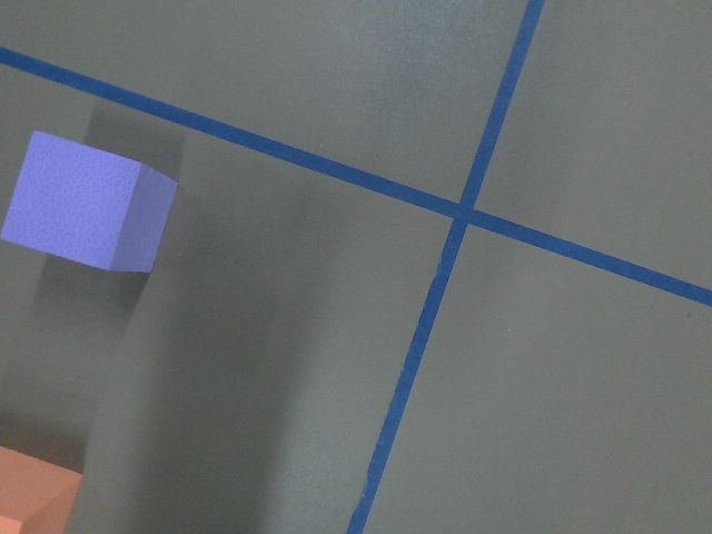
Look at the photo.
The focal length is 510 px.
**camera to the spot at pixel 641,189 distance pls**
Looking through the camera, the spot at pixel 641,189 is about 341 mm away.

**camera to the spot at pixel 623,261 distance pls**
Looking through the camera, the spot at pixel 623,261 is about 340 mm away.

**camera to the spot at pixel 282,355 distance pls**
Looking through the camera, the spot at pixel 282,355 is about 334 mm away.

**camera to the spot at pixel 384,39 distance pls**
Looking through the camera, the spot at pixel 384,39 is about 337 mm away.

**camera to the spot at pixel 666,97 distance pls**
Looking through the camera, the spot at pixel 666,97 is about 341 mm away.

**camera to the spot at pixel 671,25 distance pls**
Looking through the camera, the spot at pixel 671,25 is about 341 mm away.

